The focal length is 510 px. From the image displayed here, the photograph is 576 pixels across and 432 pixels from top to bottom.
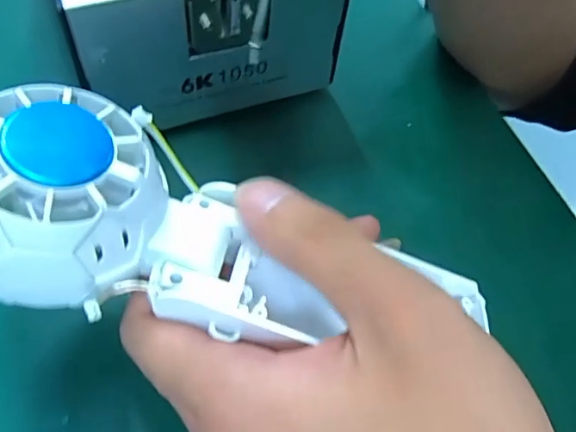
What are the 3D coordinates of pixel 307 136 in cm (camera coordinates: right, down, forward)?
(1.0, -4.2, 26.8)

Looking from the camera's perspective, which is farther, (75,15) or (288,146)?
(288,146)

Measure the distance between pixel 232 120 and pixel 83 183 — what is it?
142mm

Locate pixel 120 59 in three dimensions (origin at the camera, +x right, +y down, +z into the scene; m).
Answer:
(-0.070, -0.065, 0.211)

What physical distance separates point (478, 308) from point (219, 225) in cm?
9.5

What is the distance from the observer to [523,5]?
0.236m

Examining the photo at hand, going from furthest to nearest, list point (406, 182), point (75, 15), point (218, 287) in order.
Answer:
point (406, 182) → point (75, 15) → point (218, 287)

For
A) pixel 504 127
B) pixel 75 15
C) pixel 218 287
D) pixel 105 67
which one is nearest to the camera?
pixel 218 287

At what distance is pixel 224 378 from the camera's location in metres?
0.130

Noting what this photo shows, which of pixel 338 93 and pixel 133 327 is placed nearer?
pixel 133 327

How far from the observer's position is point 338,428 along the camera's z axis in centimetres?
12.0

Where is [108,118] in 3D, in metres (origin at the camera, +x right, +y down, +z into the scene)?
(-0.051, -0.028, 0.144)

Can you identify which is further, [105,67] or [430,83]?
[430,83]

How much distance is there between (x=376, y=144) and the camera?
0.272 metres

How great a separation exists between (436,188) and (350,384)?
6.19 inches

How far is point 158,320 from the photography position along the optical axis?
0.150 m

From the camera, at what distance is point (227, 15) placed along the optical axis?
0.216m

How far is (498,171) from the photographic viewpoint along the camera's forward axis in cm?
26.9

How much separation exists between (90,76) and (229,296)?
0.395ft

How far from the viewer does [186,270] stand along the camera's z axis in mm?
148

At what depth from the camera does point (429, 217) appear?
0.245 metres

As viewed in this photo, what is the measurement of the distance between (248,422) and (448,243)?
0.142 meters
